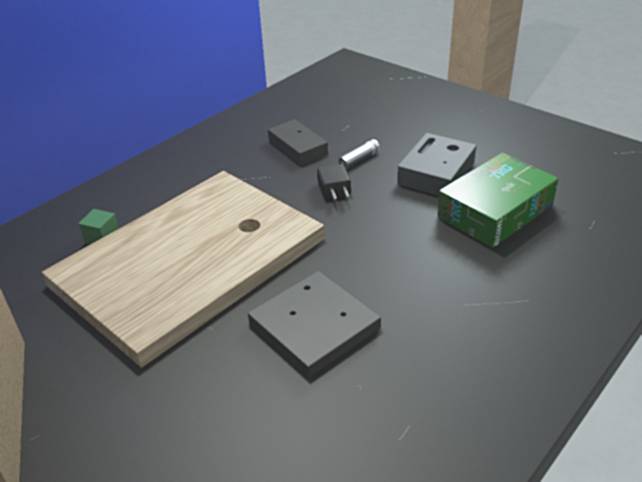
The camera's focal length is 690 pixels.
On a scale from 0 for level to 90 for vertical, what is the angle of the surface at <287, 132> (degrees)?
0
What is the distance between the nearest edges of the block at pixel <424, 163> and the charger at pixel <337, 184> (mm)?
50
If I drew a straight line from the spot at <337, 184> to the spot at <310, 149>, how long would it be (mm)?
74
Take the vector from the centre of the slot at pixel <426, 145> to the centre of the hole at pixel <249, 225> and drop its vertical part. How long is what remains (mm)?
215
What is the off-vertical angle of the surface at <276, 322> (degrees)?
90
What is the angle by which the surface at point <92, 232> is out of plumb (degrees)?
1
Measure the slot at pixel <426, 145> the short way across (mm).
9
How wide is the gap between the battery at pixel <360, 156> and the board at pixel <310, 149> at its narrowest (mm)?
26
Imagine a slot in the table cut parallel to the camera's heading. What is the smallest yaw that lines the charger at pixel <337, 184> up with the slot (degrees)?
11
